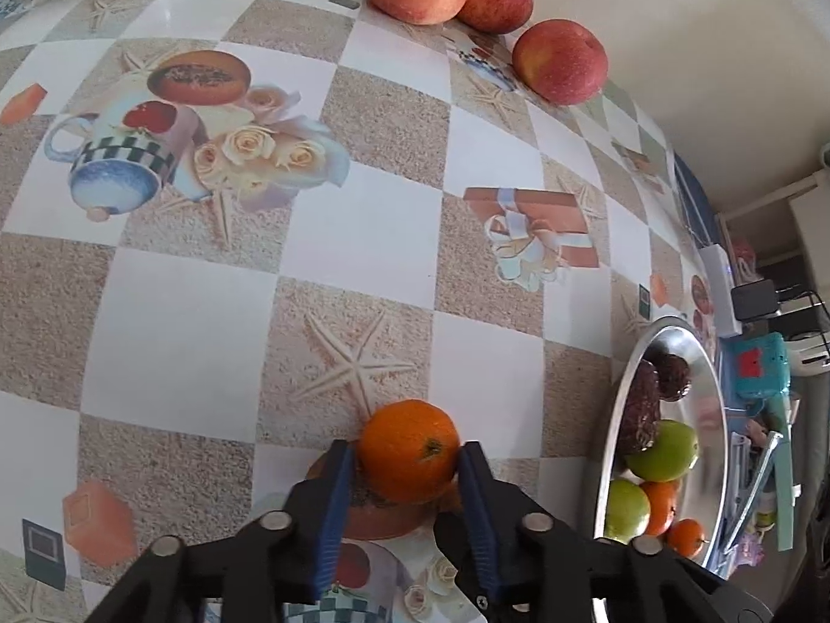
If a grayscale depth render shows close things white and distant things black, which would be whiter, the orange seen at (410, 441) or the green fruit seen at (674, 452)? the orange
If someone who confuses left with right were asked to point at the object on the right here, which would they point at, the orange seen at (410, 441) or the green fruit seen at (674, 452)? the orange
